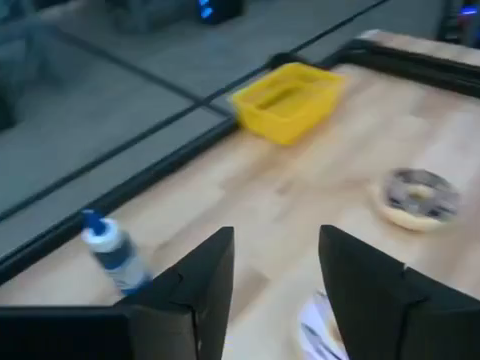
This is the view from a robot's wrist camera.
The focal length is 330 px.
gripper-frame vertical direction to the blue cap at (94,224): Down.
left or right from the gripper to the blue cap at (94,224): Left.
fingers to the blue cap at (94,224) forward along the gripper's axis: 147 mm.
